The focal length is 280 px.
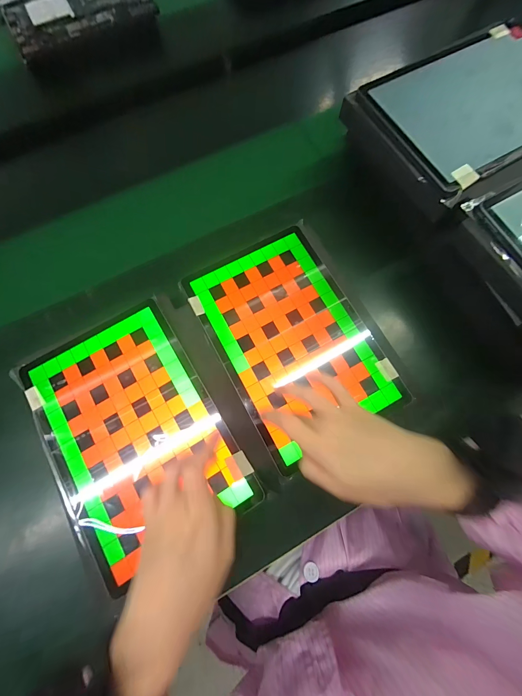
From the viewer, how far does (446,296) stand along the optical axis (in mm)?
359

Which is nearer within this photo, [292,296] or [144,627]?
[144,627]

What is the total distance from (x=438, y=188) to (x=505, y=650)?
378 millimetres

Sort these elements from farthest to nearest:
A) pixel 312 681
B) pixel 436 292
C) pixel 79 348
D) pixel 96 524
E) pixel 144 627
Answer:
pixel 436 292
pixel 79 348
pixel 96 524
pixel 312 681
pixel 144 627

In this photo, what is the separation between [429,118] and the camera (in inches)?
12.14

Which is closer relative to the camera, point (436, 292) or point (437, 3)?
point (436, 292)

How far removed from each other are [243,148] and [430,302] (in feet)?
1.213

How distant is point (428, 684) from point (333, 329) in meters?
0.283

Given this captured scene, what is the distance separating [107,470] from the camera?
0.934 feet

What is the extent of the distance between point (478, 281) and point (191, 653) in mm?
627

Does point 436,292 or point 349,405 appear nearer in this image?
point 349,405

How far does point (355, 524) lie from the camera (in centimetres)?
37.9

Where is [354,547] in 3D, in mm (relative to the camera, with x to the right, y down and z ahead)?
(120, 256, 355)

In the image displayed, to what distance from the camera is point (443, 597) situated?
205mm

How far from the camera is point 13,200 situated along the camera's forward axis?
1.530 ft

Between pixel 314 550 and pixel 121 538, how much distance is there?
238 millimetres

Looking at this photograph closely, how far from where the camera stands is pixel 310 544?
37.1cm

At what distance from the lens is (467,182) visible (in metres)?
0.286

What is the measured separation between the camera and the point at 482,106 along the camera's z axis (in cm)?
31.6

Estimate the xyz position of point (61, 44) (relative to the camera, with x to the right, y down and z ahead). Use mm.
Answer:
(-344, -523, 476)

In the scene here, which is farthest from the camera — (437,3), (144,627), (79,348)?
(437,3)

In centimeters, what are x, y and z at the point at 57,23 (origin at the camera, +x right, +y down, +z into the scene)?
(-36.2, -57.8, 49.2)

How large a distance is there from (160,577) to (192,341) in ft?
0.686
